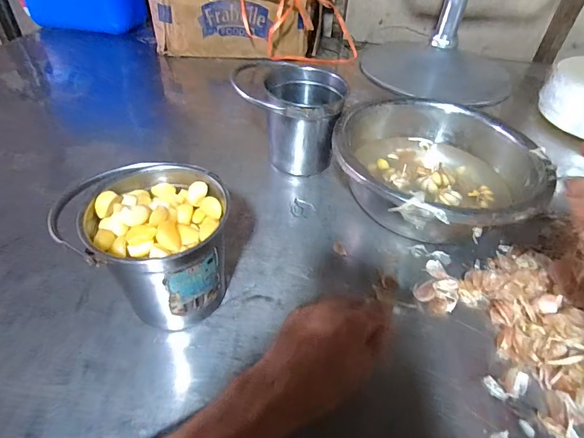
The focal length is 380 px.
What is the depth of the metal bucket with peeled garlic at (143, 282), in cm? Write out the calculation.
Edge pixels: (46, 218), (227, 218)
True span ≈ 19.8 cm
Apparent span = 227 - 46 = 181 px
Distance = focal length · true span / apparent span = 380 · 19.8 / 181 = 41.6 cm
